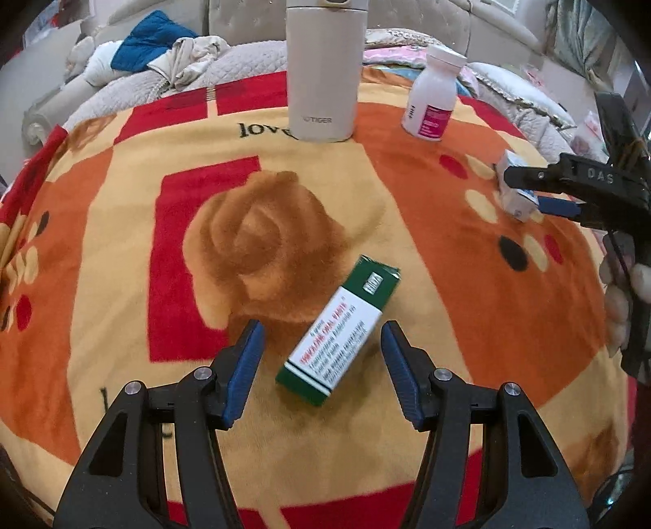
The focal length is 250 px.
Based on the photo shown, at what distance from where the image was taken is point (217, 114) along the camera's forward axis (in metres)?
0.230

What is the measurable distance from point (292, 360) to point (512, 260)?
0.181 metres

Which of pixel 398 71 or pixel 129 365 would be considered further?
pixel 398 71

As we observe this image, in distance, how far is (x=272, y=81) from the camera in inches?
11.16

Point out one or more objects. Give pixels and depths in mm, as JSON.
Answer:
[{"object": "green-and-white carton", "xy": [339, 328], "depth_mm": 109}, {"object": "fleece blanket", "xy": [122, 252], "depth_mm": 140}, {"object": "upright beige flask", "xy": [323, 73], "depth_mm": 151}]

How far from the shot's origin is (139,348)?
11.3 centimetres

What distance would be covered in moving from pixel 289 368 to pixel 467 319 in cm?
11.0

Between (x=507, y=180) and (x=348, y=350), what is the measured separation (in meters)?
0.185

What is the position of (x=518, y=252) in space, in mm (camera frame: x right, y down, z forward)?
(165, -11, 164)

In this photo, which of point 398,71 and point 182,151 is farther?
point 398,71

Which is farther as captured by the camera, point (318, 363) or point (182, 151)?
point (182, 151)

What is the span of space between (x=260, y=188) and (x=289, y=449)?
16.7 centimetres

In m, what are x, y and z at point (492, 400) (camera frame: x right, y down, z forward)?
(0.060, 0.048, 0.064)

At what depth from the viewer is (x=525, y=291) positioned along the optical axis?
0.147 metres

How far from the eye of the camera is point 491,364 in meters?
0.121

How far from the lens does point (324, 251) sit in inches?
5.95

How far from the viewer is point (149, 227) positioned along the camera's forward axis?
0.497 feet

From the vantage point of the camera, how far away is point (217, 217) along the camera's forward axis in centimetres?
15.9
